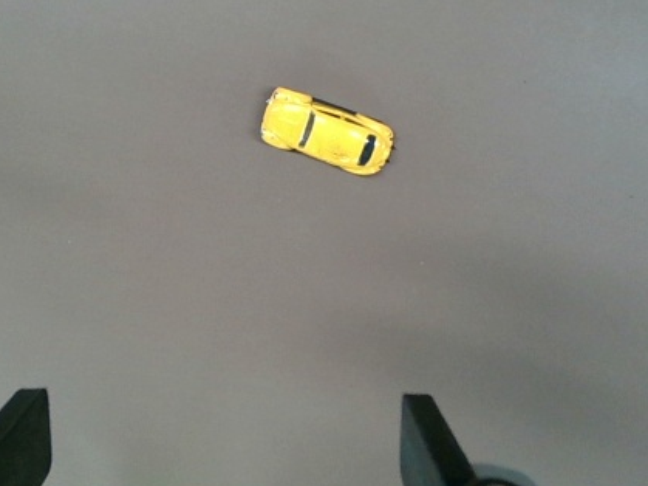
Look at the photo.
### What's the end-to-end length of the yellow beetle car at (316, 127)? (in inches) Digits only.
4.2

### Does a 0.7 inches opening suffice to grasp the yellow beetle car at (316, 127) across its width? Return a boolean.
false

